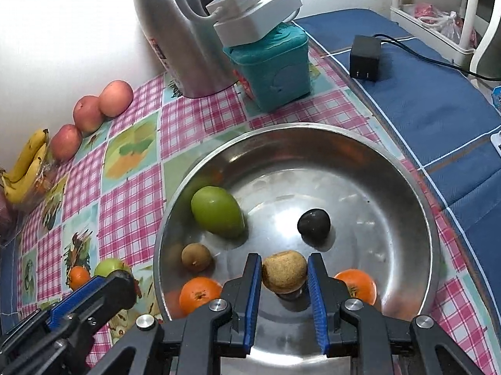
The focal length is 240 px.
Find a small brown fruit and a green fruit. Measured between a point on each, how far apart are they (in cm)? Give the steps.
Small brown fruit: pixel (195, 255), depth ~ 19.3 cm
Green fruit: pixel (217, 211), depth ~ 19.5 cm
Gap across the image ~ 4.3 cm
Depth gap = 19.5 - 19.3 = 0.2 cm
Straight-line distance = sqrt(gap across the image**2 + depth gap**2) = sqrt(4.3**2 + 0.2**2) = 4.3 cm
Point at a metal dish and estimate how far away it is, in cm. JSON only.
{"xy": [281, 172], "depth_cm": 23.3}
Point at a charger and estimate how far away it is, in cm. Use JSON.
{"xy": [365, 47], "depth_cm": 24.8}
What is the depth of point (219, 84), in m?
0.307
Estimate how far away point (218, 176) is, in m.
0.227
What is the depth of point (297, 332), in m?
0.172
